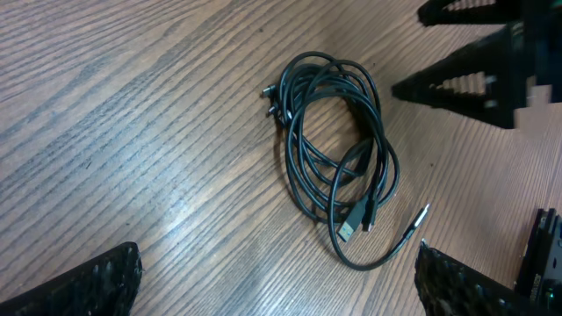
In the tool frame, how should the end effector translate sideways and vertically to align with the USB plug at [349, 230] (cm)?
right by 6.1 centimetres and down by 9.9 centimetres

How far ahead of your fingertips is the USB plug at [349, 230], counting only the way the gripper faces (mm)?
132 millimetres

